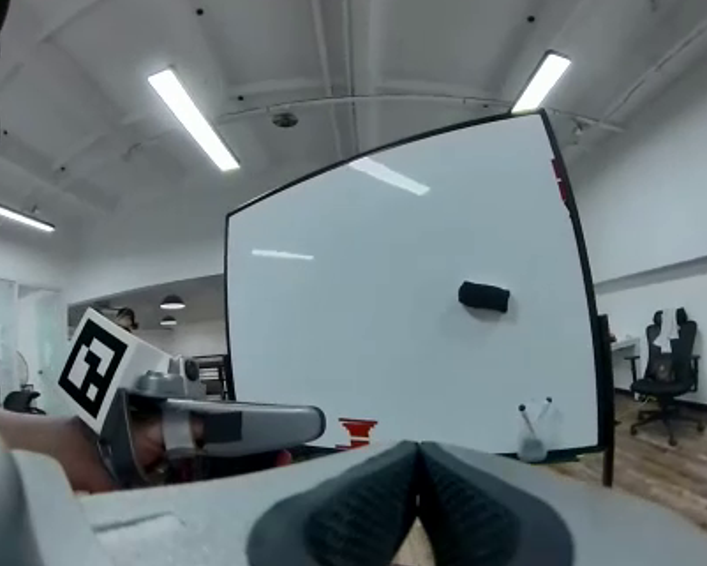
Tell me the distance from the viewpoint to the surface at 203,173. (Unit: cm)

361 centimeters.

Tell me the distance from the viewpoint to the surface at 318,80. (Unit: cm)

245 centimeters.

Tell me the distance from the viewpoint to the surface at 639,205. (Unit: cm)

190 centimeters.

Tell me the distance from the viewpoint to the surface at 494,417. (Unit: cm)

53 centimeters.

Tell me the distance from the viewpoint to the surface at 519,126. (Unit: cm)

59 centimeters.

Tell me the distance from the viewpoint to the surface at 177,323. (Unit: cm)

484 centimeters.

